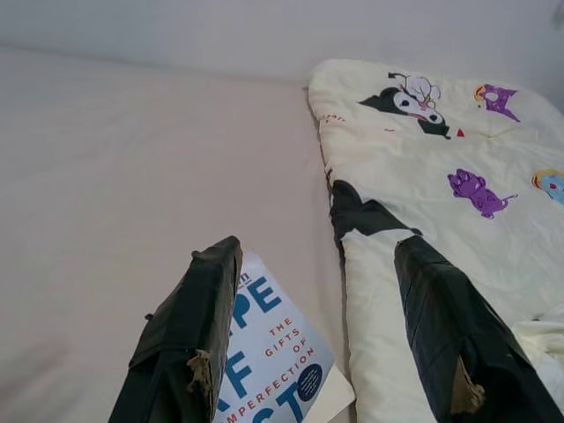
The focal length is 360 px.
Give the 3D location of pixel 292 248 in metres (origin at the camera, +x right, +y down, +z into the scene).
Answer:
(0.013, 0.059, 0.502)

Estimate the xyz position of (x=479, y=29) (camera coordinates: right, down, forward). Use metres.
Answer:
(0.467, -0.423, 0.834)

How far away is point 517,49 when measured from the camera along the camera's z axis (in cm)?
86.1

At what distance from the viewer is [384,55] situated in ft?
2.865

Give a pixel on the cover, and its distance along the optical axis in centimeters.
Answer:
(265, 352), 37.0 centimeters

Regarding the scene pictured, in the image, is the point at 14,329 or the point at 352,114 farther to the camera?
the point at 352,114

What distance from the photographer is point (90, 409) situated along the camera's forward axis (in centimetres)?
33.7

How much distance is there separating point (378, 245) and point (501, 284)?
171 mm

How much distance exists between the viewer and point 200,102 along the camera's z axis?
798mm

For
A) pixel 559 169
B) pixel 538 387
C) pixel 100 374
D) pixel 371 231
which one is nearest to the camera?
pixel 538 387

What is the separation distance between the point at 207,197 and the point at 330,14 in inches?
21.90

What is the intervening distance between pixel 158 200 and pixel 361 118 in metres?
0.424

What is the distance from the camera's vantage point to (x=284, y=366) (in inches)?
14.09

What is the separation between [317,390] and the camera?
0.312 meters

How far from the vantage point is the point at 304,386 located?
0.332 meters

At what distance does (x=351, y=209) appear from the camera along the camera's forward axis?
524 mm

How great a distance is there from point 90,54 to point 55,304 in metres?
0.734

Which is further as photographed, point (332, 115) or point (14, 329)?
point (332, 115)
